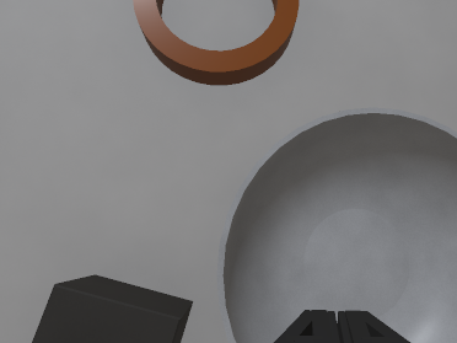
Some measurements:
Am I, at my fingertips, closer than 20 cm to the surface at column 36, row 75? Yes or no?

No

